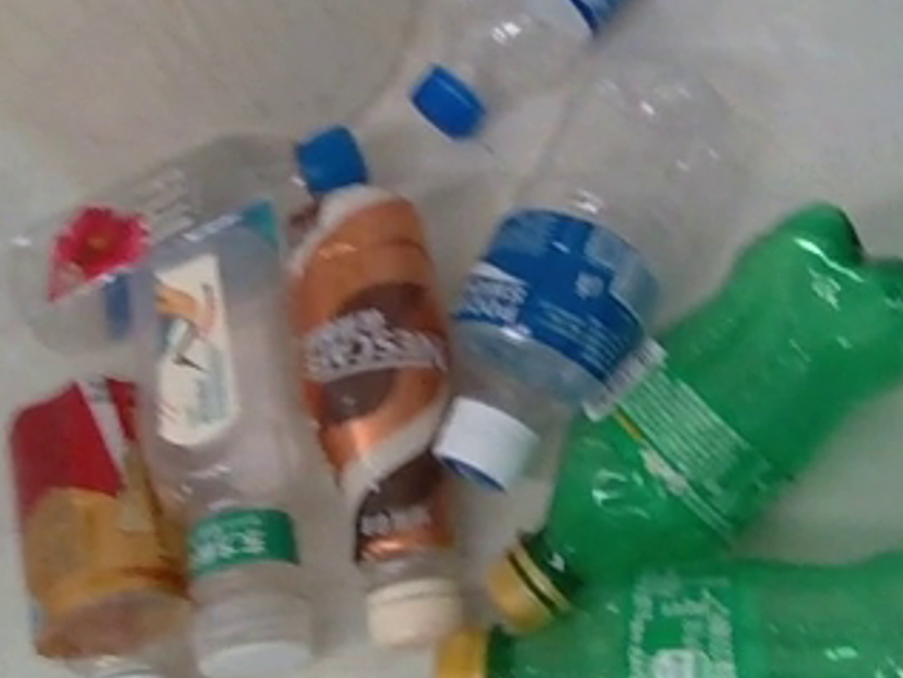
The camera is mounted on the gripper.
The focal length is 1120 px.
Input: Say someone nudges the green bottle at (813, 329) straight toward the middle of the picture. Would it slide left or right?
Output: left
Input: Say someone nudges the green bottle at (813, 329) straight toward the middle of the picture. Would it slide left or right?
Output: left
